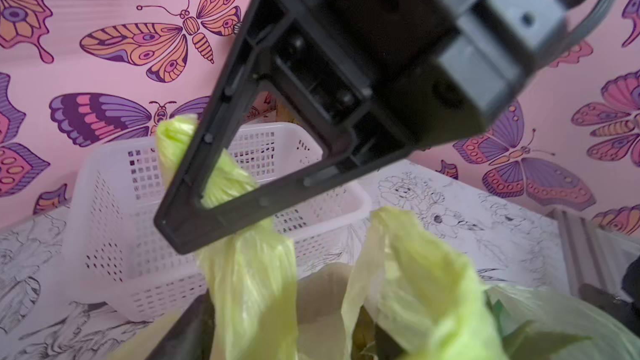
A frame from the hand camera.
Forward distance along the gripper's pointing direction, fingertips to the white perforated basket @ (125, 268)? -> About 21 centimeters.
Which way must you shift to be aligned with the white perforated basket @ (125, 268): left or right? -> Left.
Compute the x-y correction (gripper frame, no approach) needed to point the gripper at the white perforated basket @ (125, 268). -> Left by 23 centimeters, then down by 21 centimeters.
